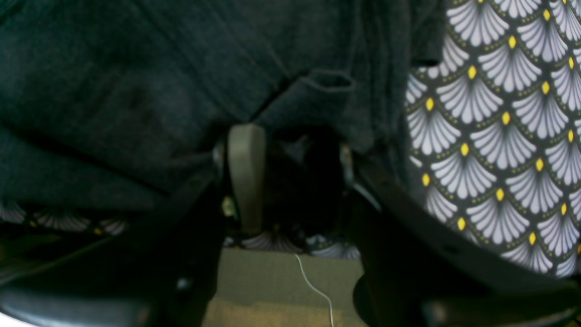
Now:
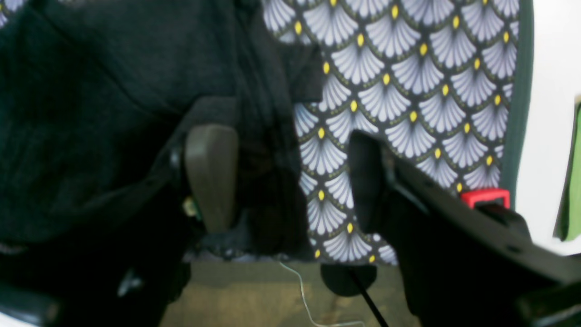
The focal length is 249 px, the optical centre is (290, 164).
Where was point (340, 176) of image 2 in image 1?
[451, 158]
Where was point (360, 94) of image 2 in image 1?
[480, 58]
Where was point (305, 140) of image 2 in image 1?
[410, 111]
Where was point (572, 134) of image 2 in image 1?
out of view
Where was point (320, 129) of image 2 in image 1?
[429, 99]
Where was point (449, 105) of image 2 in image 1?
out of view
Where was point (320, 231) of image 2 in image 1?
hidden
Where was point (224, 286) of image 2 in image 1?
[250, 304]
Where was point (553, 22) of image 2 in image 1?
out of view
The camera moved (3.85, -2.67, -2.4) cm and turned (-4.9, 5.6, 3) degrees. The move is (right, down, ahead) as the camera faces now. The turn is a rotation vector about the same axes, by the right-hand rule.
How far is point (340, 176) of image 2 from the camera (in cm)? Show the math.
In image 1: (451, 158)
Lens distortion: small
Without the rotation = (451, 158) rotated by (4.9, -5.6, -3) degrees = (418, 130)
Disparity in x = 418 - 340 = 78 px
Pixels from centre = 418 - 290 = 128 px
Depth = (focal length × move right - pixels from centre × move ahead) / disparity = (249 × 3.85 - 128 × (-2.4)) / 78 = (958.65 - (-307.2)) / 78 = 1265.85 / 78 = 16.2 cm
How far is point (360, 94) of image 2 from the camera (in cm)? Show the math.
In image 1: (480, 58)
Lens distortion: small
Without the rotation = (480, 58) rotated by (4.9, -5.6, -3) degrees = (445, 31)
Disparity in x = 445 - 360 = 85 px
Pixels from centre = 445 - 290 = 155 px
Depth = (focal length × move right - pixels from centre × move ahead) / disparity = (249 × 3.85 - 155 × (-2.4)) / 85 = (958.65 - (-372)) / 85 = 1330.65 / 85 = 15.7 cm
